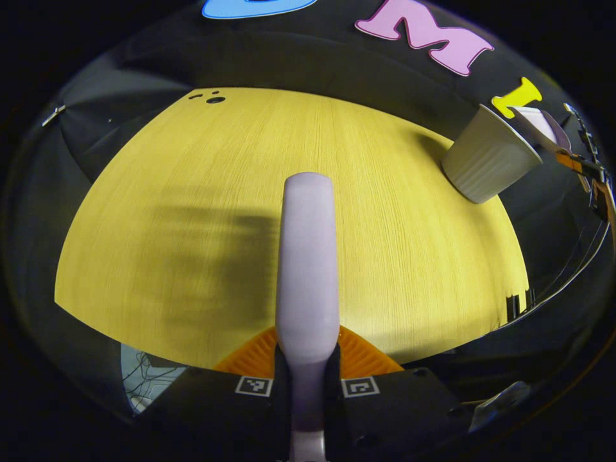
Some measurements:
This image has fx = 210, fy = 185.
Input: Can you tell how far the pale lilac broom seen at (307, 256) is from the camera? A rough figure will do.
Output: 115 mm
Input: How far off is the point at (258, 359) from the pale lilac broom seen at (307, 256)? A rough figure will do.
Output: 72 mm
Input: how far apart the point at (264, 368) and the point at (316, 269)
A rough figure will do.
Output: 68 mm
Input: Tell me: the point at (357, 132) or the point at (258, 359), which is nearer the camera?
Output: the point at (258, 359)
Input: Between the point at (316, 269) and the point at (328, 194), what's closest to the camera?
Output: the point at (316, 269)
Input: Could you estimate how much farther the point at (302, 192) is from the camera than the point at (264, 368)? A rough figure will do.
Output: 59 mm
Input: Give me the range from the camera to the point at (311, 274). A rough figure will do.
Output: 109 mm
